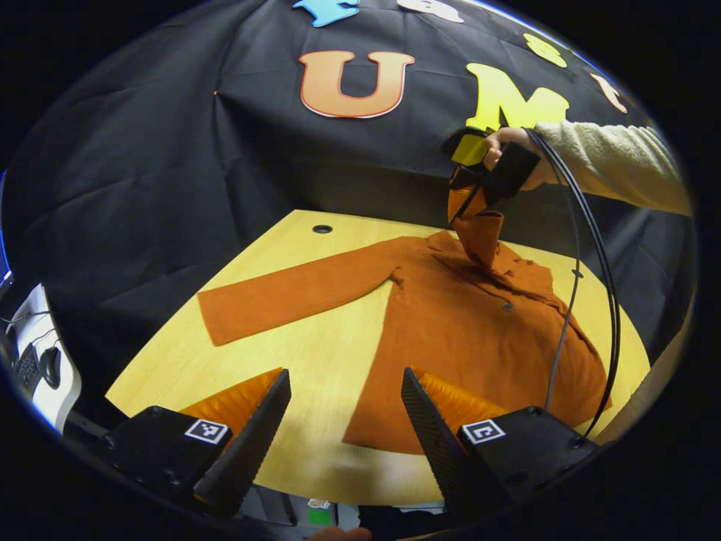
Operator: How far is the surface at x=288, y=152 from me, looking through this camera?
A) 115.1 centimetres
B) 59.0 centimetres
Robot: B)
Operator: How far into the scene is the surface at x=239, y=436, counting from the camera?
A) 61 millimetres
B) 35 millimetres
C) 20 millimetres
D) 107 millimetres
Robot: A)
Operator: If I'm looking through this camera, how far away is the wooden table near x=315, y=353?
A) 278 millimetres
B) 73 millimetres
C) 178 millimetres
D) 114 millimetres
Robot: A)
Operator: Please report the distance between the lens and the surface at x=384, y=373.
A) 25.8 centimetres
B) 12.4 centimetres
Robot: A)
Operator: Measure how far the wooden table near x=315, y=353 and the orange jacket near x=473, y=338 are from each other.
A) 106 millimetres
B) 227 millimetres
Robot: B)
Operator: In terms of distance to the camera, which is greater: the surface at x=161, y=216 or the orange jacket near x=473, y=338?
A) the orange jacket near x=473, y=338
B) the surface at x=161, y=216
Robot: B)
